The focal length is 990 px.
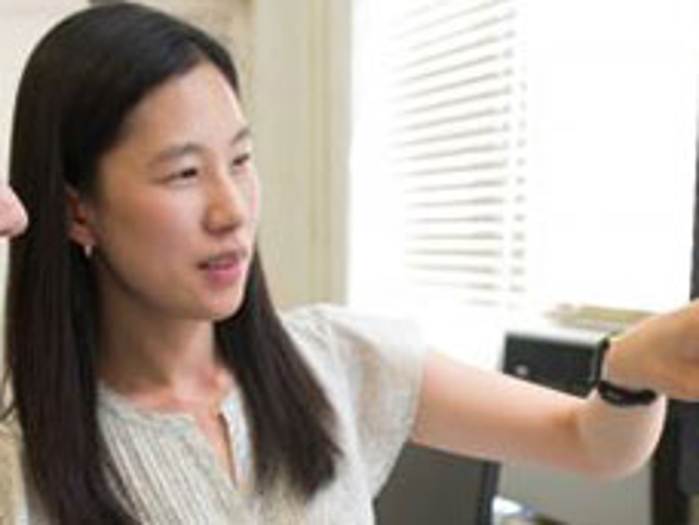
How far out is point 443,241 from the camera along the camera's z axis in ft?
6.51

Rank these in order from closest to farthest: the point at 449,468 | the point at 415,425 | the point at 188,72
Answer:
the point at 188,72, the point at 415,425, the point at 449,468

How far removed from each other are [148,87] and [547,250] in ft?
3.22

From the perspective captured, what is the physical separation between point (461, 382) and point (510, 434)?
0.25ft

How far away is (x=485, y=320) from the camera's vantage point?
185 centimetres

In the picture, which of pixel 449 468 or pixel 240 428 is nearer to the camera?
pixel 240 428

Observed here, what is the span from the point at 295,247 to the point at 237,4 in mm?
611

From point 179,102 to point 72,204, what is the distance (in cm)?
13

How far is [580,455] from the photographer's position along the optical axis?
102 cm

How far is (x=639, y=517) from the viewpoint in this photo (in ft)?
4.18

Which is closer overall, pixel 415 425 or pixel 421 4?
pixel 415 425

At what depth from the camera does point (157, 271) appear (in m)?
0.86

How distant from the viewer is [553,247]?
166 cm

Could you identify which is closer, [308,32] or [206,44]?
[206,44]

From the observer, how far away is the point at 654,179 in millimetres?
1460

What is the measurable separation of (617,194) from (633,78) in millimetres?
174

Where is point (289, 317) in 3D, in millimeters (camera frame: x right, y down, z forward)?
(-69, 63, 1134)

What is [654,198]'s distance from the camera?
1.46 metres

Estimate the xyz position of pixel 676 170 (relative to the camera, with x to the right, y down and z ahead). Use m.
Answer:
(0.46, -0.13, 1.43)

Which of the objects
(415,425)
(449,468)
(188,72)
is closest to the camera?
(188,72)

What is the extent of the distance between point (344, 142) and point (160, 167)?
133cm

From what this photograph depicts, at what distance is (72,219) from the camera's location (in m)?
0.88

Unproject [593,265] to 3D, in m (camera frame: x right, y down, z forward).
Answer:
(0.38, 0.00, 1.58)
